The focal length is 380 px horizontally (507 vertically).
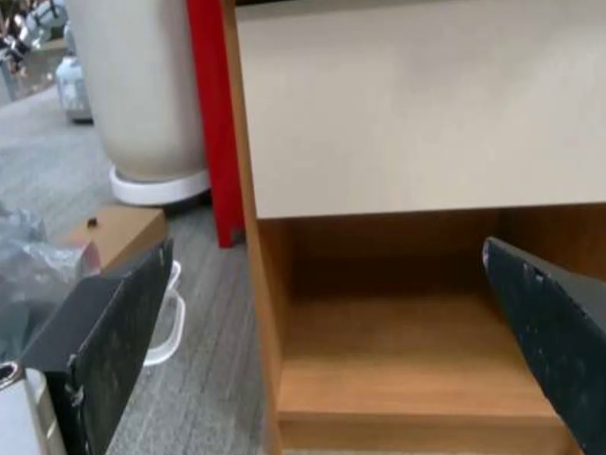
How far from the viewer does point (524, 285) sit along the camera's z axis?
103mm

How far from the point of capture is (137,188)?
3.234 feet

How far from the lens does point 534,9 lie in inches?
11.54

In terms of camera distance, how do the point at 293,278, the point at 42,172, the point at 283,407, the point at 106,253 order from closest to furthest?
the point at 283,407 < the point at 293,278 < the point at 106,253 < the point at 42,172

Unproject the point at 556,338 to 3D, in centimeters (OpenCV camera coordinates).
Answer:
(6.1, 2.0, 9.2)

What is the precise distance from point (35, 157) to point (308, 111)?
1.757 m

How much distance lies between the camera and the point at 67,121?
206.4 cm

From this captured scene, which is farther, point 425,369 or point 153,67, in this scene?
point 153,67

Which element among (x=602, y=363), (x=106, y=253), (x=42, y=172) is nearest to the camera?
(x=602, y=363)

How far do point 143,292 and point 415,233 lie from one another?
0.654 metres

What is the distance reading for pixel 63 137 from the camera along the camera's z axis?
182.0cm

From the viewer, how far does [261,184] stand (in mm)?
356

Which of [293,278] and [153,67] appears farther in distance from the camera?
[153,67]

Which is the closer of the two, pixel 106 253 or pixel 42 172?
pixel 106 253

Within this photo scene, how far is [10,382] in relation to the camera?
67 mm

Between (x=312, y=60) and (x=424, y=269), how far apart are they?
449 mm

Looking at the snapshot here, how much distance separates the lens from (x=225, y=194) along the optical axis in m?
0.870

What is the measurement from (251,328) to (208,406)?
0.151 meters

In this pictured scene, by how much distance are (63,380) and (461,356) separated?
0.538 metres

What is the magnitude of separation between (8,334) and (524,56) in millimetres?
748

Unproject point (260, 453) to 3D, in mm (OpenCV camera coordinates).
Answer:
(-58, 231, 503)

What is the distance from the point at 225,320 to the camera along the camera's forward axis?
0.714 metres

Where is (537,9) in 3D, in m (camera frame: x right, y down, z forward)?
(0.177, -0.124, 0.293)
